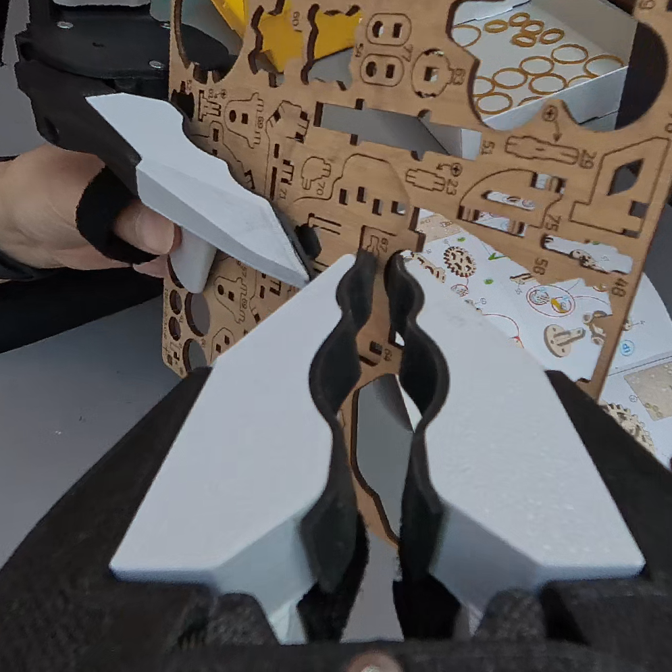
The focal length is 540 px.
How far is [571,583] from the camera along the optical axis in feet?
0.204

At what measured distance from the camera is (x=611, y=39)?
0.400 meters

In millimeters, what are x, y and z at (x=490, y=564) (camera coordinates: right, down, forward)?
(19, 28, 66)

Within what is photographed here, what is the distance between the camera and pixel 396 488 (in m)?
0.252

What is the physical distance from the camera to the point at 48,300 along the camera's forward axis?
34.3 cm

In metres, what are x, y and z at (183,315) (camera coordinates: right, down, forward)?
(-0.059, -0.009, 0.225)

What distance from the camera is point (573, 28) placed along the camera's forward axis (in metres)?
0.436

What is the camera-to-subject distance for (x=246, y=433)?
0.277 feet

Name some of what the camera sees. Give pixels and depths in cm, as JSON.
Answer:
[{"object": "grey table", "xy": [16, 502], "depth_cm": 29.1}, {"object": "laser-cut wooden parts sheet", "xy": [437, 165], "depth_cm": 12.7}, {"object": "open instruction booklet", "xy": [668, 396], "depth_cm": 24.5}]

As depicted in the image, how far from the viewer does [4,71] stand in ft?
1.926

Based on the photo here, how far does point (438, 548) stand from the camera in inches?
2.82
